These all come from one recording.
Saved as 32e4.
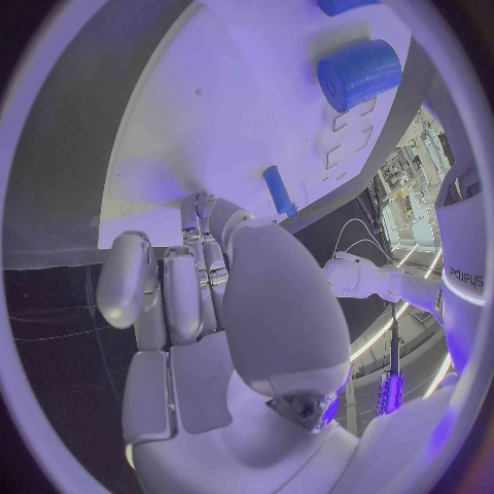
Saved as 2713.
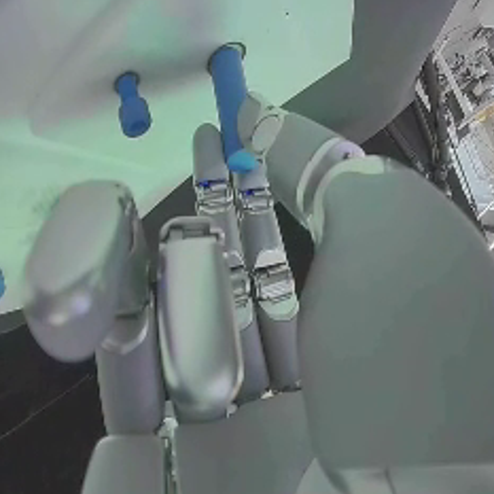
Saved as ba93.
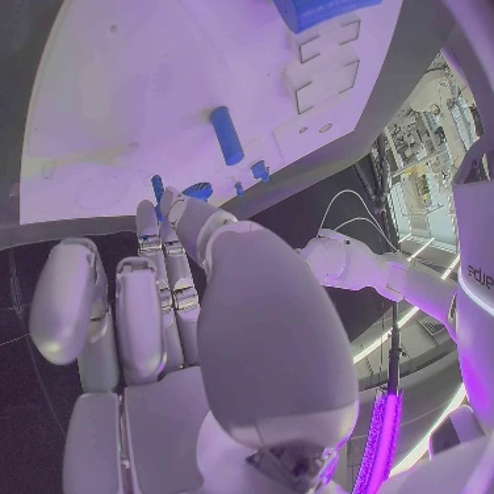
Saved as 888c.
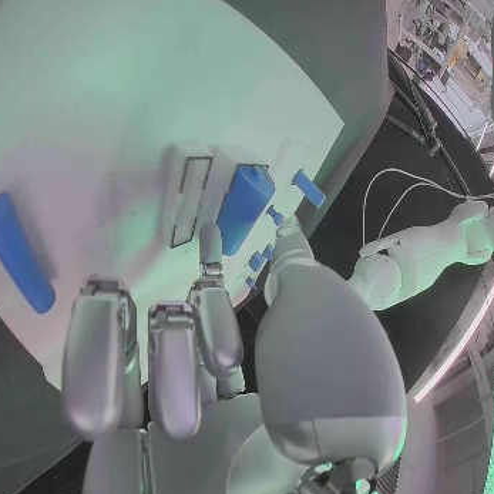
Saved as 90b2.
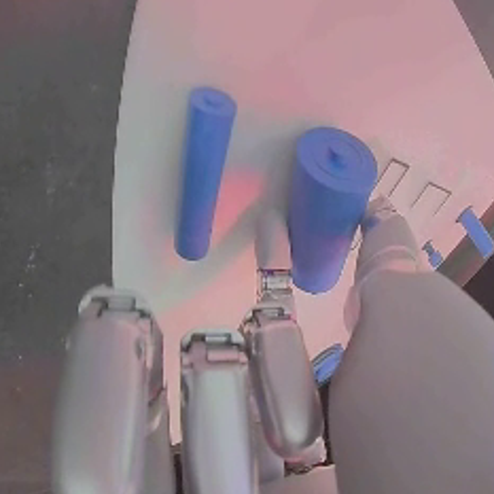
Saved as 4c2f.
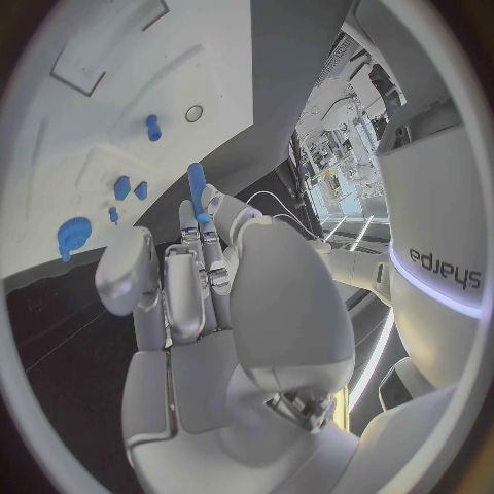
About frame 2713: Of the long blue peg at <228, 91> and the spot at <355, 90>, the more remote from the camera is the spot at <355, 90>.
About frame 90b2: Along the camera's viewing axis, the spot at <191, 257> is 4.4 inches out.
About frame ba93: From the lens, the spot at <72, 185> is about 4.6 inches away.
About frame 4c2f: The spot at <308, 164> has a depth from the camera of 118.4 inches.
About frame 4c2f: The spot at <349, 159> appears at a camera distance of 93.3 inches.
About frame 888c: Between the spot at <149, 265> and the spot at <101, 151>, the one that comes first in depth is the spot at <101, 151>.
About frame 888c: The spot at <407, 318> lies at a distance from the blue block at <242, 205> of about 42.2 inches.
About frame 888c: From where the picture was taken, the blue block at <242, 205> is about 5.1 inches away.
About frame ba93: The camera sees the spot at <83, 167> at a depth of 4.3 inches.
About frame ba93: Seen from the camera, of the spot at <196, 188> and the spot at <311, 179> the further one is the spot at <311, 179>.
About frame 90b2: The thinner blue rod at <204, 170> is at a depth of 3.5 inches.
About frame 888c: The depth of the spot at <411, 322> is 29.0 inches.
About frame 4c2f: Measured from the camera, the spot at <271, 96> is 6.8 inches away.
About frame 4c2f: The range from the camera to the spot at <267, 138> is 12.1 inches.
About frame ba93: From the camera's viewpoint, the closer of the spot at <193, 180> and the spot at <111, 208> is the spot at <111, 208>.
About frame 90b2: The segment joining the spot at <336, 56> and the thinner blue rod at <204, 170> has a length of 2.2 inches.
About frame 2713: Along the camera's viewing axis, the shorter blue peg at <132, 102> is 4.4 inches out.
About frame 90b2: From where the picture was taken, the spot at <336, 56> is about 3.7 inches away.
